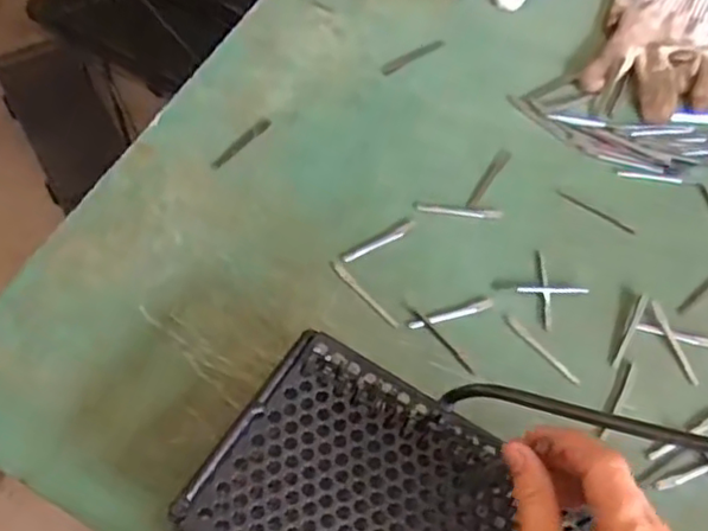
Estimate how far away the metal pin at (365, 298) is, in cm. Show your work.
Opposite edges: (332, 261), (395, 328)
Physical span ≈ 6.9 cm
Span in pixels = √((395 − 332)² + (328 − 261)²) = 92 px
Focal length ≈ 710 px
Distance = focal length × physical span / span in pixels = 710 × 6.9 / 92 = 53.2 cm
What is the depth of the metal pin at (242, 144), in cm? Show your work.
Opposite edges: (211, 167), (269, 119)
Physical span ≈ 6.2 cm
Span in pixels = √((269 − 211)² + (167 − 119)²) = 75 px
Distance = focal length × physical span / span in pixels = 710 × 6.2 / 75 = 58.7 cm
